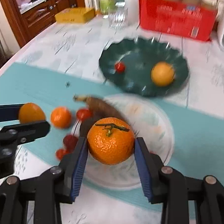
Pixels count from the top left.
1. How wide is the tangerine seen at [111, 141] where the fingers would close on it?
3.7 centimeters.
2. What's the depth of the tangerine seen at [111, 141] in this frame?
10.7 centimeters.
